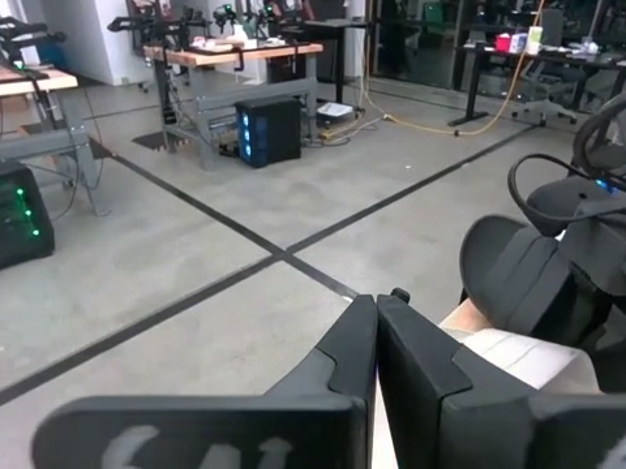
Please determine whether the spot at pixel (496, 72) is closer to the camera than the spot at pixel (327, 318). No
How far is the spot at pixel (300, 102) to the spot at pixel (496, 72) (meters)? Somewhere around 2.64 m.
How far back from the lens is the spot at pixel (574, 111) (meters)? About 4.36 m from the camera.
